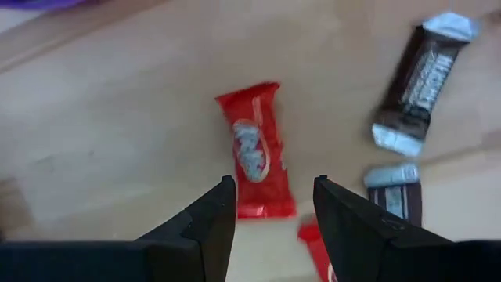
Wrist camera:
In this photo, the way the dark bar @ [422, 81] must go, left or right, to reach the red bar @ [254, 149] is left.
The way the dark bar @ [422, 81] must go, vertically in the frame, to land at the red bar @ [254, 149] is down.
